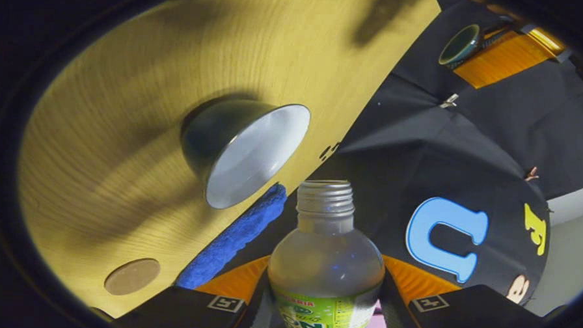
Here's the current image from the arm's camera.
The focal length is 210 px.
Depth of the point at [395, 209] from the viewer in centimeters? 52.1 centimeters
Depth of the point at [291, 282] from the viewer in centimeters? 8.7 centimeters
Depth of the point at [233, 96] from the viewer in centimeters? 13.6 centimeters
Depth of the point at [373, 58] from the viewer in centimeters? 30.3 centimeters
